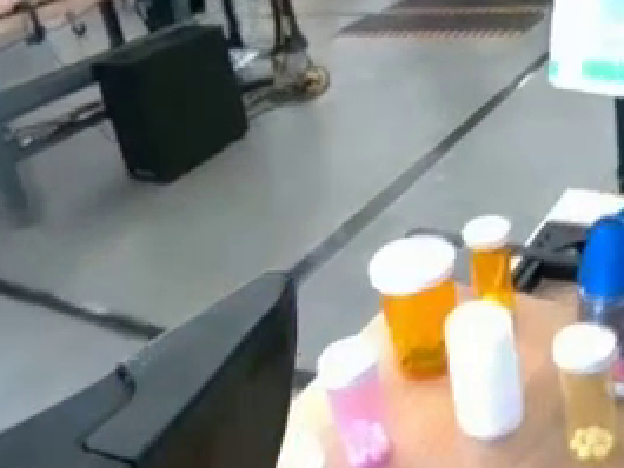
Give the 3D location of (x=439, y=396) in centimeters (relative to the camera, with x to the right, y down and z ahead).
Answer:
(6.8, 8.6, 40.6)

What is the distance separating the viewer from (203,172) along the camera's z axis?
10.883ft

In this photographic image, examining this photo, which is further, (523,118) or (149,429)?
(523,118)

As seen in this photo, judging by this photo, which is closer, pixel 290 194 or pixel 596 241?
pixel 596 241

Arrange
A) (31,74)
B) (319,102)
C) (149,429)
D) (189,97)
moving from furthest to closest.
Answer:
1. (319,102)
2. (31,74)
3. (189,97)
4. (149,429)

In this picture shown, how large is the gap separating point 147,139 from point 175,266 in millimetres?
765

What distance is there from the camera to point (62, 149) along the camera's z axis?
394.3cm

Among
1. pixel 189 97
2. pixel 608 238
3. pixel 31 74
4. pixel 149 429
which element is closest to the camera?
pixel 149 429

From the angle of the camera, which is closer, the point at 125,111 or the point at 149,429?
the point at 149,429

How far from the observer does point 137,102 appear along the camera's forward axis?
3103mm

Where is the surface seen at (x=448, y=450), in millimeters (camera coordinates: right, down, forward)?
(67, 105, 371)

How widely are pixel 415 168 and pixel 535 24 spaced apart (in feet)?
6.29

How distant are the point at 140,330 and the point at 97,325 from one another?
0.15m

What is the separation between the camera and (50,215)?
3.25m

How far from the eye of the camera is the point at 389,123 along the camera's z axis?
3.39 m

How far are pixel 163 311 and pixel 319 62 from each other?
2.47 meters

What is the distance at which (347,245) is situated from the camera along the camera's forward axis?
2.53 m

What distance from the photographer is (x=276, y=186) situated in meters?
3.05

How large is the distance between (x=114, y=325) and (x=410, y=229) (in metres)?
0.96

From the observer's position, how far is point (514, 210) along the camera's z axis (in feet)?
8.18

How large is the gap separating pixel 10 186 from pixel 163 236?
0.76m

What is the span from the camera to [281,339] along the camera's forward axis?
0.311 feet

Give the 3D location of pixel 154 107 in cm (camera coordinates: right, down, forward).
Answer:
(-61.8, -51.1, 312.6)
